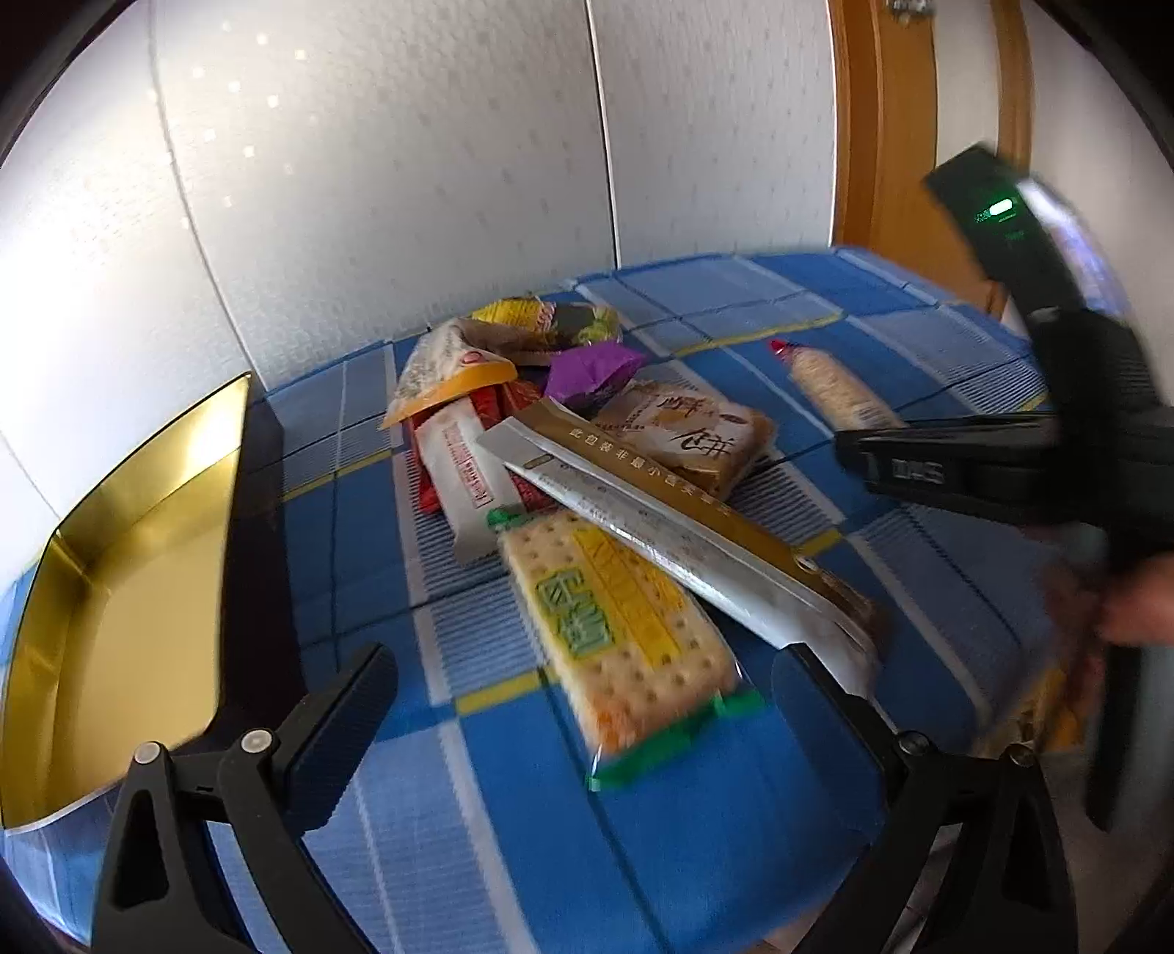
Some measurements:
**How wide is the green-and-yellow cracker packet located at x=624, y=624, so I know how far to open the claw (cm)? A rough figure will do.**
5 centimetres.

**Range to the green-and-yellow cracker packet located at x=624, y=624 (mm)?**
138 millimetres.

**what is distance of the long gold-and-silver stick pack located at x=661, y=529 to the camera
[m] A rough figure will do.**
0.15 metres.

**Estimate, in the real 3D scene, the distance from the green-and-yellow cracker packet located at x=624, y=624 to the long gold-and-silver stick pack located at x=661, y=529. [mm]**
34 millimetres.

